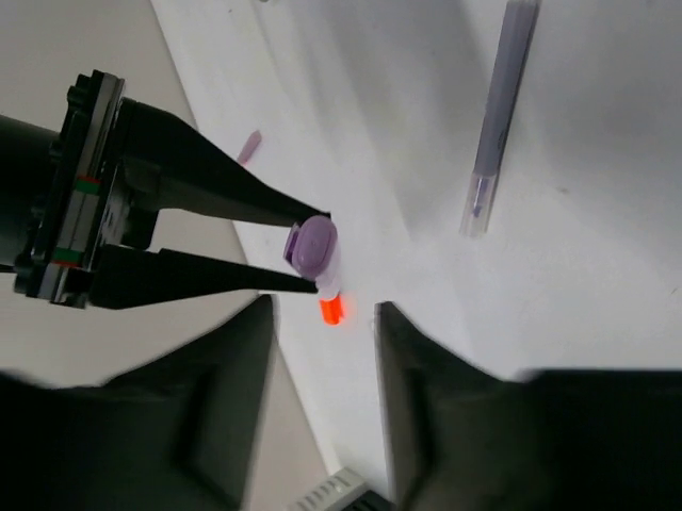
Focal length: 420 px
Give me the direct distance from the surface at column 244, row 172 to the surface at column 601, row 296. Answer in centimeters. 16.5cm.
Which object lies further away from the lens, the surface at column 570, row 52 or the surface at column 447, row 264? The surface at column 447, row 264.
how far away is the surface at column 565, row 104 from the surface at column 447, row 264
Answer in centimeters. 12.3cm.
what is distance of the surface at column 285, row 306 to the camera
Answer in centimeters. 61.6cm.
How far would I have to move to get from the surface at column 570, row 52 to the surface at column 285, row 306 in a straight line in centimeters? 50.8cm.
